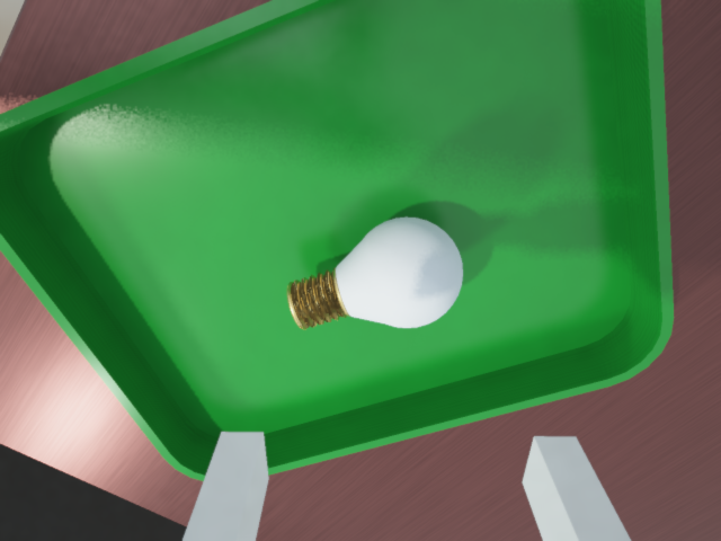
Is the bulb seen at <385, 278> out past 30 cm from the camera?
No.
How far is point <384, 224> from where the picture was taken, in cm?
21.3
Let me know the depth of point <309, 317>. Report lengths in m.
0.223
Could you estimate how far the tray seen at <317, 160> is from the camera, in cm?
22.4
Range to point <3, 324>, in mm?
268
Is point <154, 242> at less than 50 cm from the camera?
Yes.
